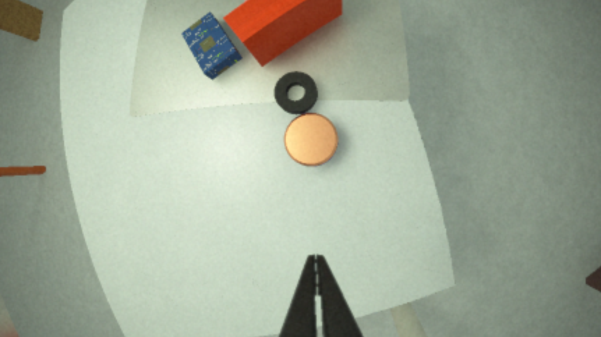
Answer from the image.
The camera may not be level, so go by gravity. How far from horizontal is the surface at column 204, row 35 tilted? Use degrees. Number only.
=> 0
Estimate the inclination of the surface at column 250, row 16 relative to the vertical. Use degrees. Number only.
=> 90
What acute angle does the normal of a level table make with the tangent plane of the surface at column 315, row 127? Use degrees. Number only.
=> 90
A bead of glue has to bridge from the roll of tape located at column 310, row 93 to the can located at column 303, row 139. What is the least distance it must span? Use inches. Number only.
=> 0.3
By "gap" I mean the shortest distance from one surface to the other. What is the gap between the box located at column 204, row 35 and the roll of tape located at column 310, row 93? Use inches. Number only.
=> 3.6
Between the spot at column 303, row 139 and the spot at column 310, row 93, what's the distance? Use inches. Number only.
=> 3.1
